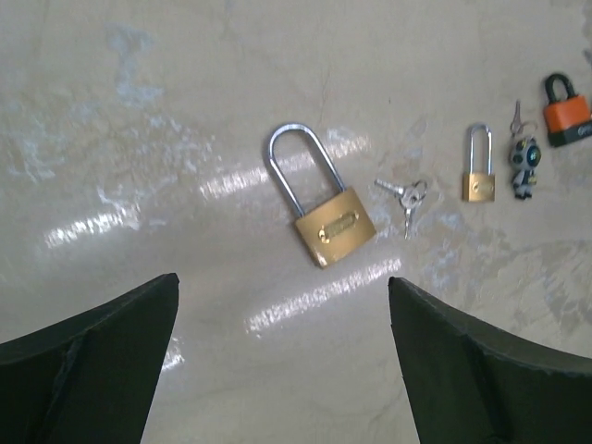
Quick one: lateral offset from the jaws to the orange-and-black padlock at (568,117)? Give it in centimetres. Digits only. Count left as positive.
-27

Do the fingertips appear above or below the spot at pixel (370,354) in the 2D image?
above

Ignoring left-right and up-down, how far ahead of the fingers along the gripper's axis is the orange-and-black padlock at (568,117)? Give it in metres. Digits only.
0.23

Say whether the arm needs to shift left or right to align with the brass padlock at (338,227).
right

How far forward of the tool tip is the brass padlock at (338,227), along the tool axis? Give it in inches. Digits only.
4

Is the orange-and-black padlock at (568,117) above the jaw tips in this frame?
yes

